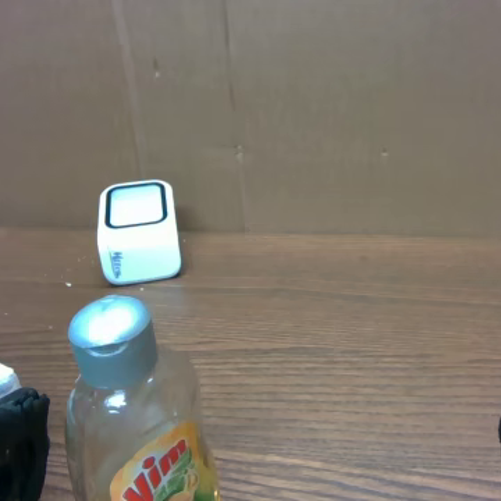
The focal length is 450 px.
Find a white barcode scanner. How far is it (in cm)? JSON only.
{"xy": [139, 249], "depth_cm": 51.0}
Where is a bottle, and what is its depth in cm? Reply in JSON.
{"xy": [139, 457], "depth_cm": 17.8}
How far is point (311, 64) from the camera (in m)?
0.55
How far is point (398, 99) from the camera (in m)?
0.55
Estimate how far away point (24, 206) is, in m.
0.71
